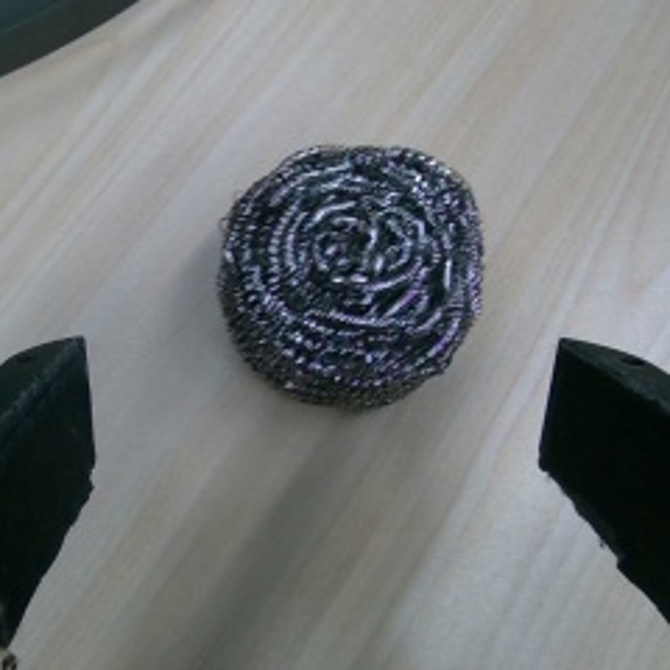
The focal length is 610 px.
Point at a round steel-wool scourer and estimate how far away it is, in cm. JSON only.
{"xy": [350, 283], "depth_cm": 11.9}
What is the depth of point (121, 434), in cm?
15.2
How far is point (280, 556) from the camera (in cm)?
14.4
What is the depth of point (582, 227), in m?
0.168
